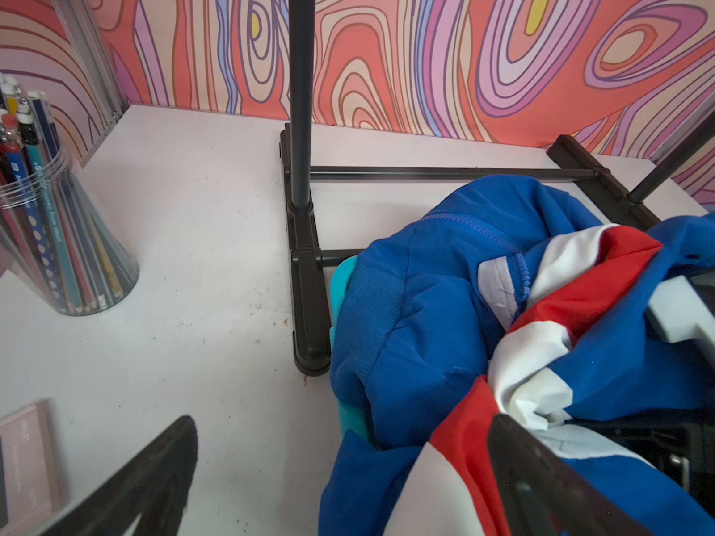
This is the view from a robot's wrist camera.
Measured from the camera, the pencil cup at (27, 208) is 20.2 centimetres away.
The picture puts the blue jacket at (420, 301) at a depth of 19.7 centimetres.
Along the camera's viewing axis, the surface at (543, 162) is 64.6 centimetres out.
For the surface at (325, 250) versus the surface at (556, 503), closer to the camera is the surface at (556, 503).
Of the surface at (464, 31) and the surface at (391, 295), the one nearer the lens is the surface at (391, 295).
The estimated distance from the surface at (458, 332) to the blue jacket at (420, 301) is 2.9 centimetres.
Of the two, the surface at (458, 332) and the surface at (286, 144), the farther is the surface at (286, 144).
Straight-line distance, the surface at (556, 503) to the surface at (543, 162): 71.7 centimetres.
